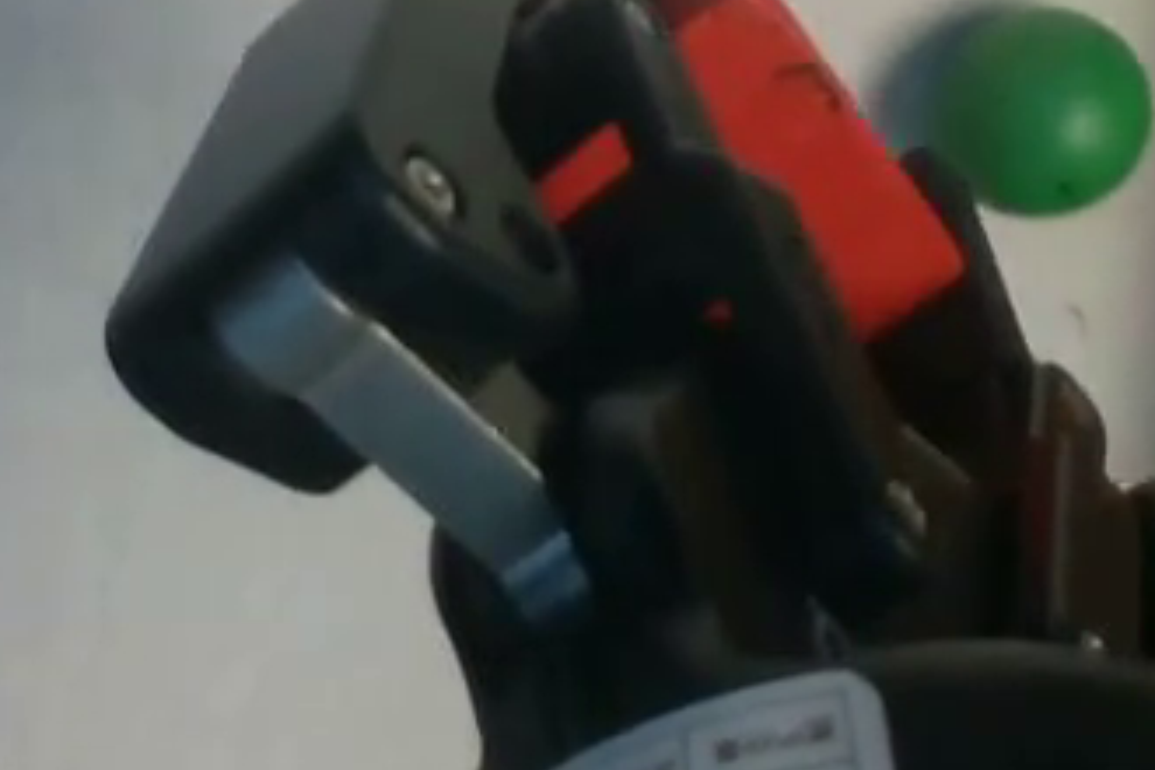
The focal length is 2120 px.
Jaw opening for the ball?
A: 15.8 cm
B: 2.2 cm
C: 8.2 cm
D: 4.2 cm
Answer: D
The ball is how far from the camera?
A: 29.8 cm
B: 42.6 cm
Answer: B
